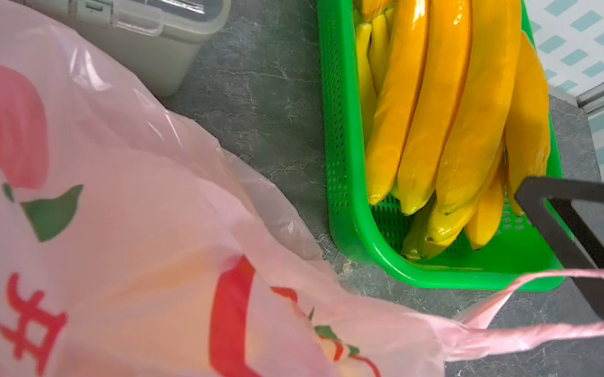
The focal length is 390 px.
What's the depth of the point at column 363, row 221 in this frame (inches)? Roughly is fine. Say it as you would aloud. eleven inches
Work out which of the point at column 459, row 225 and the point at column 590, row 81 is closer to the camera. the point at column 459, row 225
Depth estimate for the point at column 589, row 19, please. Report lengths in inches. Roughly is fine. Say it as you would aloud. twenty-three inches
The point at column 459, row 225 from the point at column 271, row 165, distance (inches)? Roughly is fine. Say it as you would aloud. seven inches
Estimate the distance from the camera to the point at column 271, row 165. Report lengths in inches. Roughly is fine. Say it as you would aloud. fifteen inches
